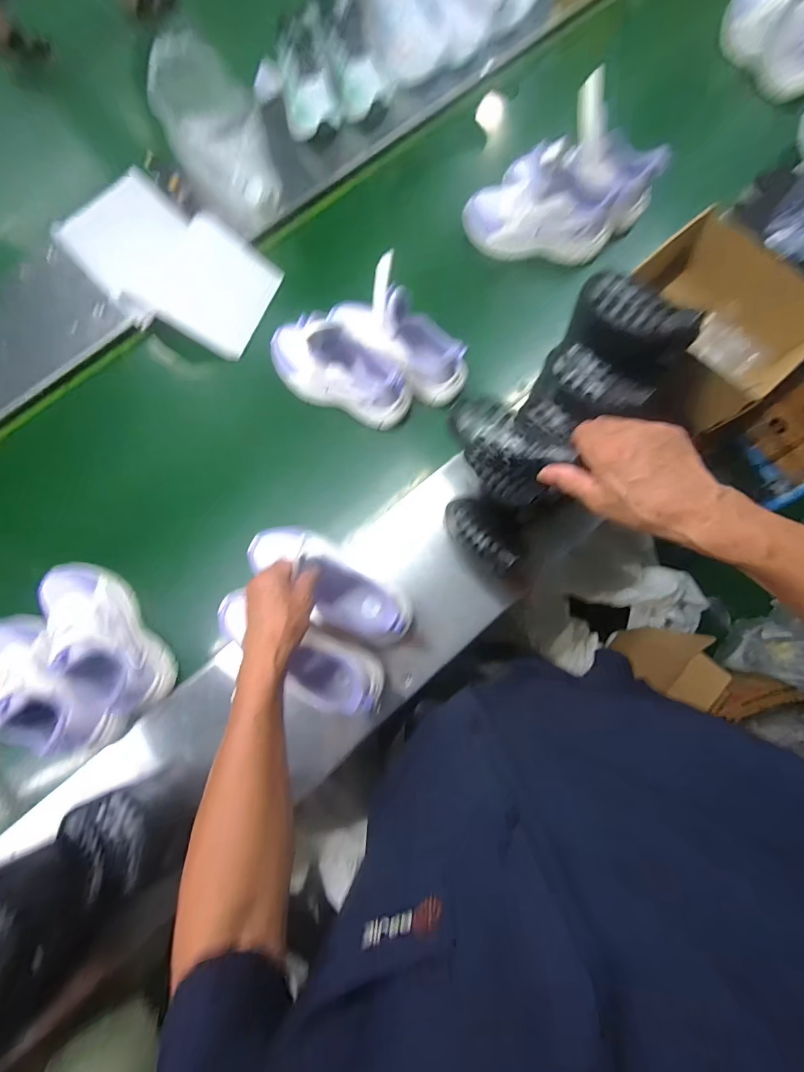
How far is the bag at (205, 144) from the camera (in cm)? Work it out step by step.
Edge pixels: (165, 28), (264, 228)
Actual size parallel to the image plane ~ 38.6 cm
Apparent size = sqrt((264 - 165)**2 + (228 - 28)**2) = 223 px
Focal length ~ 400 px
Distance from the camera = focal length * actual size / apparent size = 400 * 38.6 / 223 = 69.2 cm
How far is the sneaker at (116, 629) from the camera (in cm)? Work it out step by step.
Edge pixels: (55, 566), (146, 710)
Actual size parallel to the image plane ~ 24.8 cm
Apparent size = sqrt((146 - 55)**2 + (710 - 566)**2) = 170 px
Distance from the camera = focal length * actual size / apparent size = 400 * 24.8 / 170 = 58.4 cm
